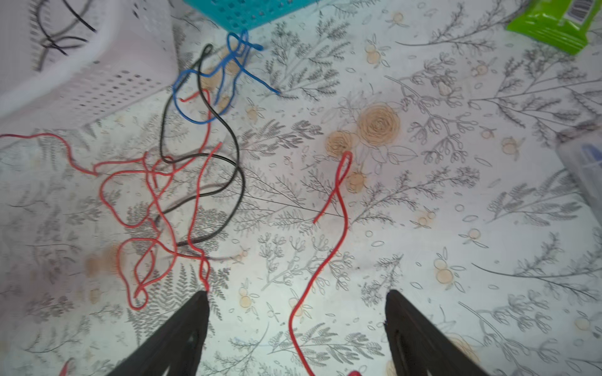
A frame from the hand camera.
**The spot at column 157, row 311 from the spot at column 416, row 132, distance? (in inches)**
13.6in.

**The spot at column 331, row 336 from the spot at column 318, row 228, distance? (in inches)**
3.8in.

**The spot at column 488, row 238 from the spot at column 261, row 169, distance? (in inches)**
8.6in.

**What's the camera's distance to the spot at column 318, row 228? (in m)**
0.215m.

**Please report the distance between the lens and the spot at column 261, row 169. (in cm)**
23.5cm.

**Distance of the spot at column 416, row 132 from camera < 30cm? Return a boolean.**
True

